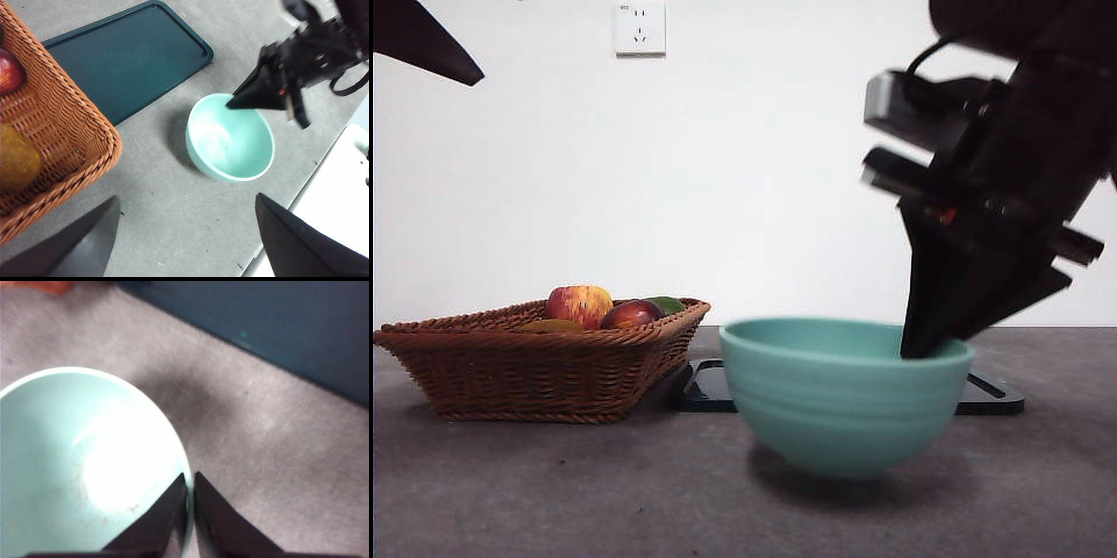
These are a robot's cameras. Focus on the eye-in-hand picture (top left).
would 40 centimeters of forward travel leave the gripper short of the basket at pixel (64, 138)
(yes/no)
no

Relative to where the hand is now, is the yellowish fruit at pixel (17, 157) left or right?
Going by the photo, left.

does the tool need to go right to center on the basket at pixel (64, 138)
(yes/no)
no

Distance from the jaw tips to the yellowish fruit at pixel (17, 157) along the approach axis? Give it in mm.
Still 128 millimeters.

